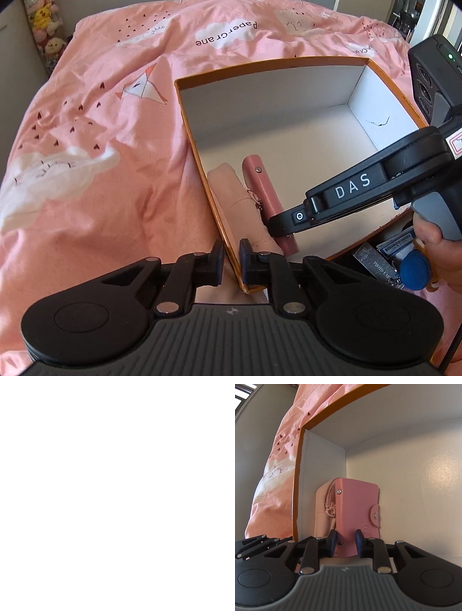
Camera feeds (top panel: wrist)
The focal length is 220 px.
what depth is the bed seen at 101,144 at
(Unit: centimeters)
28.6 centimeters
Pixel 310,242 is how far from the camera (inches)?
9.8 inches
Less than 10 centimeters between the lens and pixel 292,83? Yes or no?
no
